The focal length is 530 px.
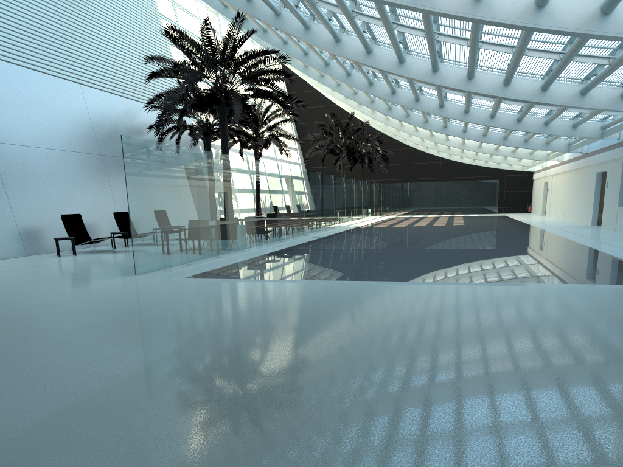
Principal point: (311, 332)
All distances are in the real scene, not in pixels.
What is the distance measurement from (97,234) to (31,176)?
2973mm

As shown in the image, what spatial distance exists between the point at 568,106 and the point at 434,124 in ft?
41.7

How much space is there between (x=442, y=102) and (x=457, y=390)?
1793 centimetres

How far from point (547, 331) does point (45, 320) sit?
5.81 m

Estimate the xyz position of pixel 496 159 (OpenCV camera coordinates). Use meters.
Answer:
(12.75, -11.92, 36.51)

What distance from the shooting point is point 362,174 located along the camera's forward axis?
139ft

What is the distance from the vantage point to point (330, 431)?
10.5 feet

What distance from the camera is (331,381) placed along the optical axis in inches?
161

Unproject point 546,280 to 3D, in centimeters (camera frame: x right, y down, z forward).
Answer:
(400, -89, 902)

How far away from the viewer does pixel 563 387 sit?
3.83 m

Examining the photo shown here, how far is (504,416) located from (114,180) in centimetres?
1990

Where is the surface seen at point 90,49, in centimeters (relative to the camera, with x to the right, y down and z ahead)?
(-838, -1072, 2011)

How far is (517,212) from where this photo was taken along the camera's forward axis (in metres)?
43.0

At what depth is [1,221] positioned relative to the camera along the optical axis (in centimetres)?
1484

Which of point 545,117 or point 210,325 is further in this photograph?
point 545,117

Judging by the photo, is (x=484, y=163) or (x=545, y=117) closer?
(x=545, y=117)

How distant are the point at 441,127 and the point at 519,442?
2567cm

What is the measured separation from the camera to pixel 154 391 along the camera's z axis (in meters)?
3.95

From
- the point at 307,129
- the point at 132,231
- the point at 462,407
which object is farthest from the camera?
the point at 307,129

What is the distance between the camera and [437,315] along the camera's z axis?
630cm

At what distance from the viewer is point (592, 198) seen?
2331 centimetres

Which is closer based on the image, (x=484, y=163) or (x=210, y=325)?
(x=210, y=325)

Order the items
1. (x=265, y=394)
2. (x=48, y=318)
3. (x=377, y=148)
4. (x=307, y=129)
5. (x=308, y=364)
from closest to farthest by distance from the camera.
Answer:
(x=265, y=394) < (x=308, y=364) < (x=48, y=318) < (x=377, y=148) < (x=307, y=129)
